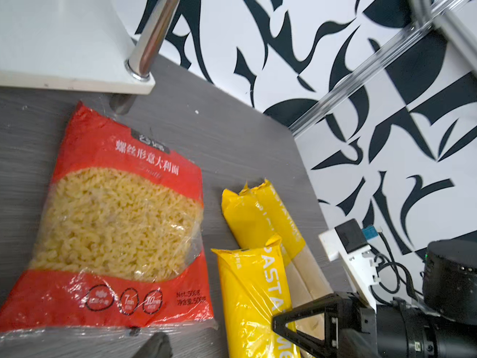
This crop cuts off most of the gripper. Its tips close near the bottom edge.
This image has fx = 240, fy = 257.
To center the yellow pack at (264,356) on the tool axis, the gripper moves 0.6 inches to the right and 6.8 inches down.
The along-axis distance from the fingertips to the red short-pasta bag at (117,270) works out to 4.4 inches.
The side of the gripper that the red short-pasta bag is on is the left.
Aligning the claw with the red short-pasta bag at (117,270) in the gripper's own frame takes 4.8 inches to the left and 2.3 inches down.
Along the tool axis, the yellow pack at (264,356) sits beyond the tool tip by 4.4 inches.
